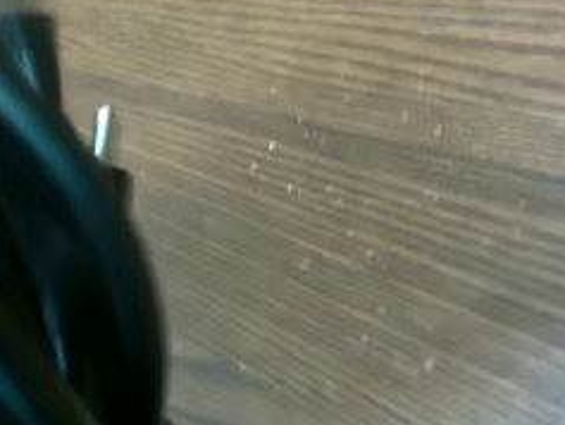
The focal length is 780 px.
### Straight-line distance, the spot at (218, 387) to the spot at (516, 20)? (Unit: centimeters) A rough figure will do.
It's about 15 cm.

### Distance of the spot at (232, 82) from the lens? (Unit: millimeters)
Roughly 314 mm.

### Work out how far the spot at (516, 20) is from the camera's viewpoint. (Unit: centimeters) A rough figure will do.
I'd estimate 24 cm.

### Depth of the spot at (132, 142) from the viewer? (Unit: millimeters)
Roughly 345 mm from the viewpoint.

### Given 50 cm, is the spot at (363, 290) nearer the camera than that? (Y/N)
Y.

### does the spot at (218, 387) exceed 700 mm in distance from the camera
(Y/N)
N.

